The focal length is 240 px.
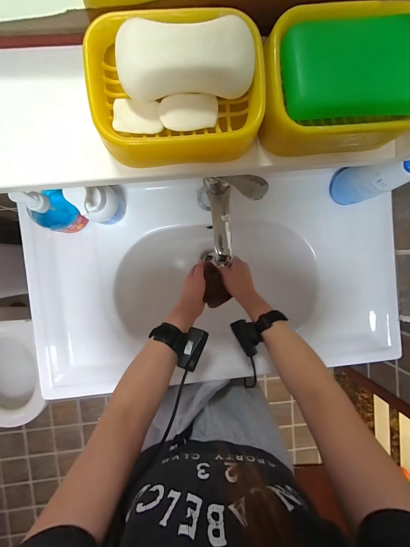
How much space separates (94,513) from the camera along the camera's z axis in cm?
21.3

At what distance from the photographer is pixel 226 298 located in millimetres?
533

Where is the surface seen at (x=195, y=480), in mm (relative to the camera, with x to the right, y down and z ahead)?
(-10, 213, 248)

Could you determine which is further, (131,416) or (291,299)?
(291,299)

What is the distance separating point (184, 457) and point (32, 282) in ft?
1.446

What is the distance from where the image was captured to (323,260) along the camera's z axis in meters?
0.590

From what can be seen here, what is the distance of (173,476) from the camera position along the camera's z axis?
0.820ft

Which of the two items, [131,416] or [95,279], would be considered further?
[95,279]

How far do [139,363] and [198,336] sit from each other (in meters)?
0.106

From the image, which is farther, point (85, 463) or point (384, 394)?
point (384, 394)

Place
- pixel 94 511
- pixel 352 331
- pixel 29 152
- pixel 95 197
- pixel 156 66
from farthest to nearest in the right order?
pixel 352 331, pixel 95 197, pixel 29 152, pixel 94 511, pixel 156 66

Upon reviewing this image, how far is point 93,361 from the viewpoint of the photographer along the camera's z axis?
0.525 m

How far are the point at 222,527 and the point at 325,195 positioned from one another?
22.95 inches

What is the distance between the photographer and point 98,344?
528mm

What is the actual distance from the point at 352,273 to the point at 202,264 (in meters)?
0.376

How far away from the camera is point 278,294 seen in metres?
0.669

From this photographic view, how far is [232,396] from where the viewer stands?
57.7 cm

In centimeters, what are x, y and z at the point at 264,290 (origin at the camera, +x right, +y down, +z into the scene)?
(17.6, 5.0, 70.1)

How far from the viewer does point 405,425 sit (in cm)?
181.2

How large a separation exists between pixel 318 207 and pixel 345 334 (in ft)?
1.057

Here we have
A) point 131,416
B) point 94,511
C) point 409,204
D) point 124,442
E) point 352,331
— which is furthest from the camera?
point 352,331

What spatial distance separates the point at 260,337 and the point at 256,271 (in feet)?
0.924

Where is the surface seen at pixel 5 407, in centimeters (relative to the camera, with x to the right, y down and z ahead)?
(-76.2, 51.2, 89.5)
